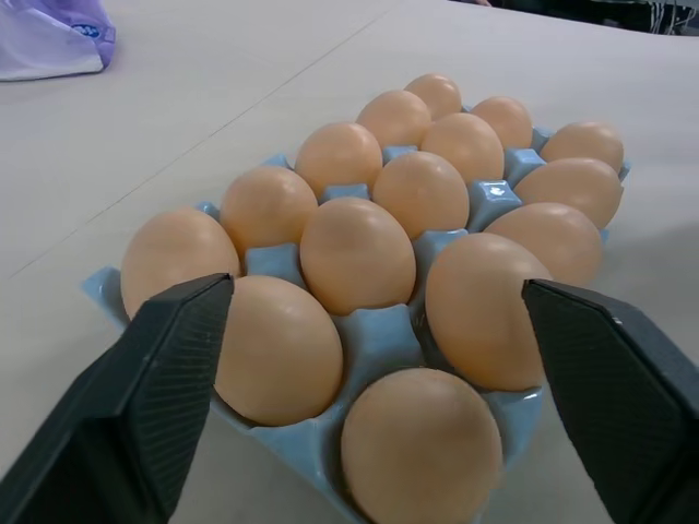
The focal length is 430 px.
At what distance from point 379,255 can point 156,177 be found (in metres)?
0.178

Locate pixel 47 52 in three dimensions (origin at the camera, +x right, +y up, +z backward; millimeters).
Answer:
(-251, 175, -353)

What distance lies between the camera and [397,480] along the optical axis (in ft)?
0.313

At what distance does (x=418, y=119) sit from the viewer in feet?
0.730

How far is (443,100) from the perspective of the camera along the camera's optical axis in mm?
255

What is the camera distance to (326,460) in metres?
0.105

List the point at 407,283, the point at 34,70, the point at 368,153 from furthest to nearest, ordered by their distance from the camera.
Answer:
1. the point at 34,70
2. the point at 368,153
3. the point at 407,283

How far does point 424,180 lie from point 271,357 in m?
0.093

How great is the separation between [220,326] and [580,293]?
75 mm

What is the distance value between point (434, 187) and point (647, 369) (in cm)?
11.4

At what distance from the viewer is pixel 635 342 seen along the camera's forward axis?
6.6cm

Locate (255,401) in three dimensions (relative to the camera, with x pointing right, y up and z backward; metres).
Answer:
(-0.025, -0.036, -0.112)

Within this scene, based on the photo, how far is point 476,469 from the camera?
3.82 inches

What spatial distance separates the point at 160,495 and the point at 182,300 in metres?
0.031

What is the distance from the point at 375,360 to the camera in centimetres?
12.6

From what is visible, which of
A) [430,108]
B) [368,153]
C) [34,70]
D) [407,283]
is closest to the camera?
[407,283]

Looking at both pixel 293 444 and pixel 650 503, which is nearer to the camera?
pixel 650 503

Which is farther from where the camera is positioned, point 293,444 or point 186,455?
point 293,444

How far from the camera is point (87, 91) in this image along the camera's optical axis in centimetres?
34.7

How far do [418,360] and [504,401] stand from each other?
0.027 m

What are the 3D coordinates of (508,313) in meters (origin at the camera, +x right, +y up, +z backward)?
(0.043, -0.014, -0.117)

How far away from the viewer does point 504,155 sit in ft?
0.681
